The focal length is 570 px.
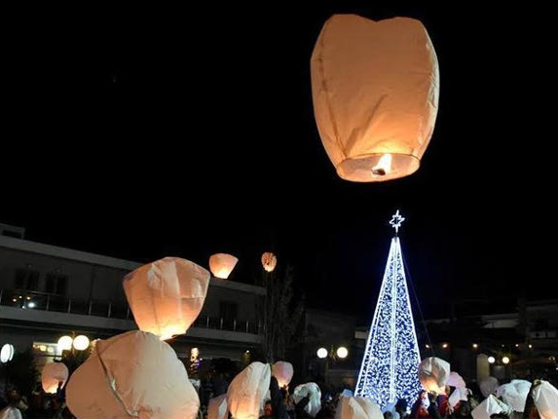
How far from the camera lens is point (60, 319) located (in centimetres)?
2051

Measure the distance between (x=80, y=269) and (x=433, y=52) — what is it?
20877mm

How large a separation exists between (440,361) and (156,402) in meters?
9.03

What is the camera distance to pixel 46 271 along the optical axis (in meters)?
21.2

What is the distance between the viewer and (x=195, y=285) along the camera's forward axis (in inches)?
260

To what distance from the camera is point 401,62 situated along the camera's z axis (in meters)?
3.31

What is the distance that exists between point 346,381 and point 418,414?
15.7 m

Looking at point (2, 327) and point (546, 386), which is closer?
point (546, 386)

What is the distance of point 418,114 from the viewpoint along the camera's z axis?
3.31 meters

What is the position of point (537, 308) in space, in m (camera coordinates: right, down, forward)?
(13.42, 5.14, 29.49)

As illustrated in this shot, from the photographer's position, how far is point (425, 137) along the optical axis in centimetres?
344

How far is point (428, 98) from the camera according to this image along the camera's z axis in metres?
3.36

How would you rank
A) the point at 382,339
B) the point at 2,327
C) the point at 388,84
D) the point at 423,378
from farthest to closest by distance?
the point at 2,327 → the point at 382,339 → the point at 423,378 → the point at 388,84

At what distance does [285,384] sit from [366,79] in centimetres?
1157

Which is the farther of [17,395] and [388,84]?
[17,395]

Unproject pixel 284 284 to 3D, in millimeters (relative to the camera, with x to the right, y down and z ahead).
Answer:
(268, 3319, 25548)

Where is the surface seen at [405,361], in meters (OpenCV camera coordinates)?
(3.16, 3.77, 14.21)

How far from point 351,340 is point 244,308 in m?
6.60

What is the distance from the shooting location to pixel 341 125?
336 centimetres

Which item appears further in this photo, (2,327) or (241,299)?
(241,299)

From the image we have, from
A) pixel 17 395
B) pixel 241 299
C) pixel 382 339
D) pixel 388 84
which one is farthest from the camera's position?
pixel 241 299

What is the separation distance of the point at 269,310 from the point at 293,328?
4.47 feet

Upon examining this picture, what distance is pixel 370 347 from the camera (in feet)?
48.1
